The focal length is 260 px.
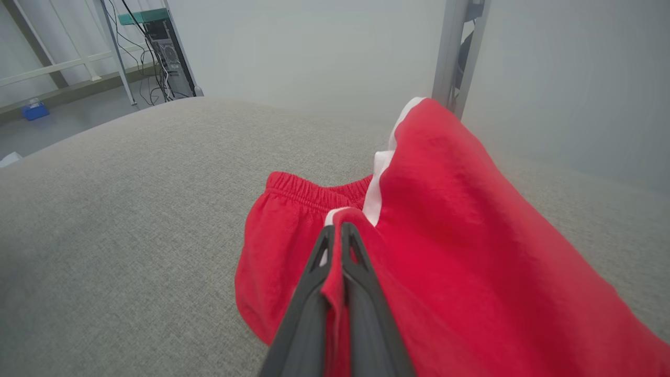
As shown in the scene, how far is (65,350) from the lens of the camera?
142mm

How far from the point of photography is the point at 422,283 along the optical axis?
0.136 metres

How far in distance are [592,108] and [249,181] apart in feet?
1.772

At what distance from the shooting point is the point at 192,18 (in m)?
0.818

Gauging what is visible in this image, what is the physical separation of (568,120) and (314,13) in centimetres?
55.4

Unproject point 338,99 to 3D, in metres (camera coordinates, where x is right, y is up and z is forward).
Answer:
(0.008, 0.288, 0.677)

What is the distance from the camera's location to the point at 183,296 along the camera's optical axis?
0.157 m

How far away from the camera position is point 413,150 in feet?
0.501

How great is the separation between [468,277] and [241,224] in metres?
0.156

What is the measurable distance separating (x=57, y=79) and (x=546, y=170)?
265.0 centimetres

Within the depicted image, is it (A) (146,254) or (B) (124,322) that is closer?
(B) (124,322)

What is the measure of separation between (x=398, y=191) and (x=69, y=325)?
0.218 meters

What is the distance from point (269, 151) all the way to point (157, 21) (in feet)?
4.908

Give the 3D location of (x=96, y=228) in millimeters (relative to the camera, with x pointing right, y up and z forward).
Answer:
(-201, -16, 212)

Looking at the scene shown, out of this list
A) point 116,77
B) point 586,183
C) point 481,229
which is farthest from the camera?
point 116,77

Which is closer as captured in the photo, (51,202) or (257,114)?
(51,202)

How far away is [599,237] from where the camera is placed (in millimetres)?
170

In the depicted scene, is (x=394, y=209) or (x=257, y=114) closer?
(x=394, y=209)

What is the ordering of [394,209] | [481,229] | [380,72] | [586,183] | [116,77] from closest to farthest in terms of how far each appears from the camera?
[481,229] → [394,209] → [586,183] → [380,72] → [116,77]

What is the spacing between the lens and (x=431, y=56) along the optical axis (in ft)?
1.639

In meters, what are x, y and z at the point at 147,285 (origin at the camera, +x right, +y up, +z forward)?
(-0.122, -0.049, 0.166)

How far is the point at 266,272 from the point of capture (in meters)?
0.123

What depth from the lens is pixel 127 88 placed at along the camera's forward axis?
152.1 cm
